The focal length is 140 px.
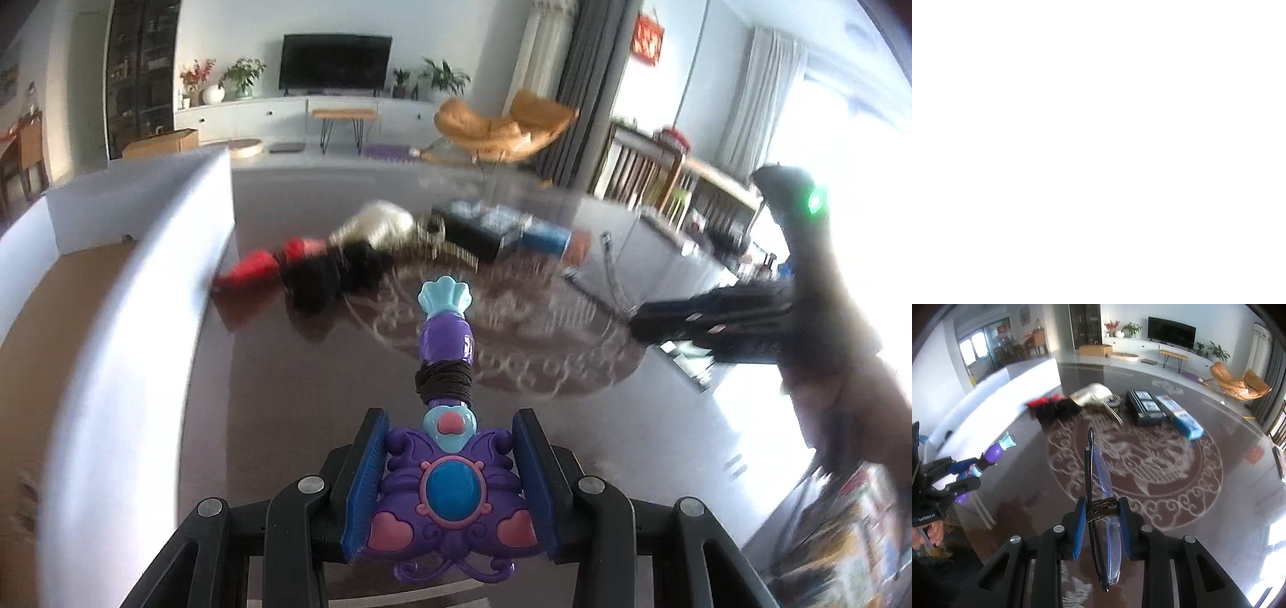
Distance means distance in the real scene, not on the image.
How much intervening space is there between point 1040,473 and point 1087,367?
54.6cm

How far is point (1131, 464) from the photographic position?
9.34 inches

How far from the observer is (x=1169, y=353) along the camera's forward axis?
1658 mm

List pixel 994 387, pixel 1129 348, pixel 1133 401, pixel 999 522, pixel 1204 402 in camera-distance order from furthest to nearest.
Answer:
1. pixel 1129 348
2. pixel 994 387
3. pixel 1204 402
4. pixel 1133 401
5. pixel 999 522

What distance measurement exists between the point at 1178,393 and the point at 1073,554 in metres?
0.502

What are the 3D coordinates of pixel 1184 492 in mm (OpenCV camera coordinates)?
(135, 46, 203)

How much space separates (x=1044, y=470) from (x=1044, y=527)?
0.329 ft

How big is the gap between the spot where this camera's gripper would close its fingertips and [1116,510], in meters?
0.017

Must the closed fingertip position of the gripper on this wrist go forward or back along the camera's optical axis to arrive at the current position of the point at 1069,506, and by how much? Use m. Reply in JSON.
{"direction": "forward", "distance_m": 0.073}

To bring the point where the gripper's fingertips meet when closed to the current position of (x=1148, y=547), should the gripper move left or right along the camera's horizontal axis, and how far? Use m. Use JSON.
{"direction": "right", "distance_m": 0.024}

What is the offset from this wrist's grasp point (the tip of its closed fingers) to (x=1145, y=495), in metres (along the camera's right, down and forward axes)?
(0.064, 0.010, 0.077)

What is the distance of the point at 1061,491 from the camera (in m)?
0.216

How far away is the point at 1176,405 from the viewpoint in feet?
0.964

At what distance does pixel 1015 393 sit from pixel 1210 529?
51.8 cm

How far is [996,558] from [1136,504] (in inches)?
7.26

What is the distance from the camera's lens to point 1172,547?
6.6 cm

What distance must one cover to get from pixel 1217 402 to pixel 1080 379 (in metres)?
0.517

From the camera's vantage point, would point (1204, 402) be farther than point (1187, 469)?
Yes

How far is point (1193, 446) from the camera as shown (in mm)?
254

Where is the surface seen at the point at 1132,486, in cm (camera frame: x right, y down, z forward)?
(4.7, 3.3, 21.5)

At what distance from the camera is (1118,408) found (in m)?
0.325

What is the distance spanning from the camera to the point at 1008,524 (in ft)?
0.606

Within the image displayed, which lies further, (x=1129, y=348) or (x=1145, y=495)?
(x=1129, y=348)

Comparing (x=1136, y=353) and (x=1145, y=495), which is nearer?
(x=1145, y=495)

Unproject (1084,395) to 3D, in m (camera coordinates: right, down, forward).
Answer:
(-0.040, -0.163, 0.310)

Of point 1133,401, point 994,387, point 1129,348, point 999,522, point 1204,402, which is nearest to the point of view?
point 999,522

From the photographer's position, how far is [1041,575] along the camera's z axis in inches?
1.77
